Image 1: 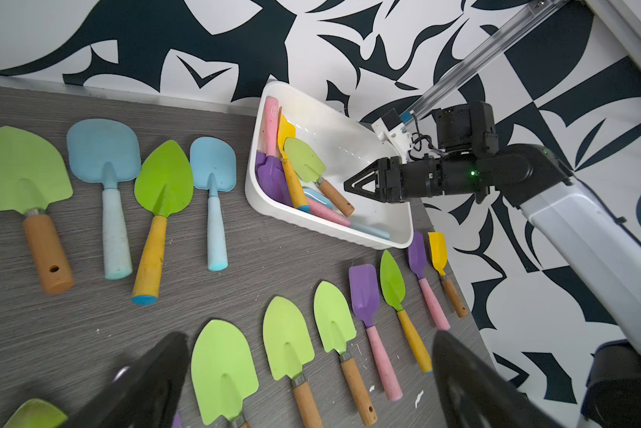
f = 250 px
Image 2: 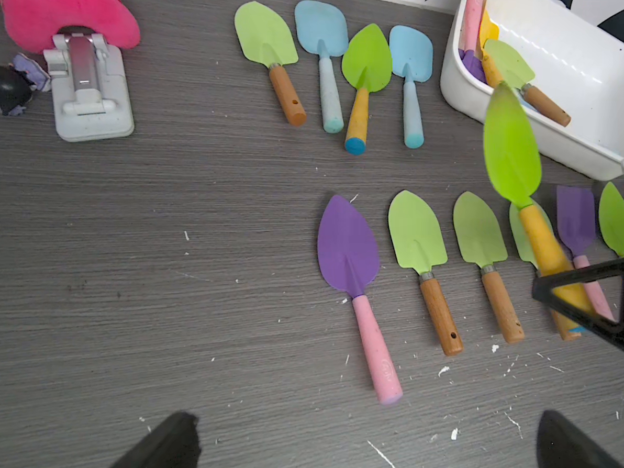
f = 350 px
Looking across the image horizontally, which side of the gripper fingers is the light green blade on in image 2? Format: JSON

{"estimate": "right"}

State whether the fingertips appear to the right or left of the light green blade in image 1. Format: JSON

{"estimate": "right"}

